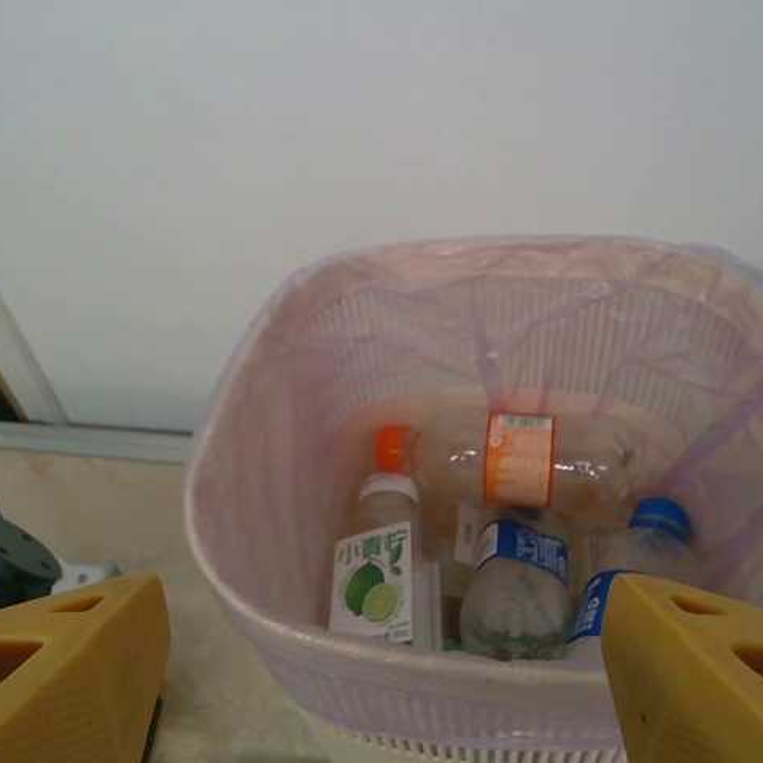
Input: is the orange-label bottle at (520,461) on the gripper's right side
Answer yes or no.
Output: yes
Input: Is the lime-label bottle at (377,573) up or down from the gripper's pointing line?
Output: down
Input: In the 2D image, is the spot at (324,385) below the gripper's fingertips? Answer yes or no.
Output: no
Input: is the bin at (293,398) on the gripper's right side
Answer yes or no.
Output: no
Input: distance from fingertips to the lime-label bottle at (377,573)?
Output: roughly 28.5 centimetres
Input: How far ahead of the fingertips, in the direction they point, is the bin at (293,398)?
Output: roughly 22.9 centimetres
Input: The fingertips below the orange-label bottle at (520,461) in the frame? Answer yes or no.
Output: yes
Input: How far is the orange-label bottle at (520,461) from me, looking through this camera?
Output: roughly 38.0 centimetres
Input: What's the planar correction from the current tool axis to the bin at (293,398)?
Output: left: 5.1 centimetres, down: 9.0 centimetres
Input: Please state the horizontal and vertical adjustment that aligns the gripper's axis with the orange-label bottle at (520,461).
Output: right: 8.1 centimetres, down: 14.4 centimetres
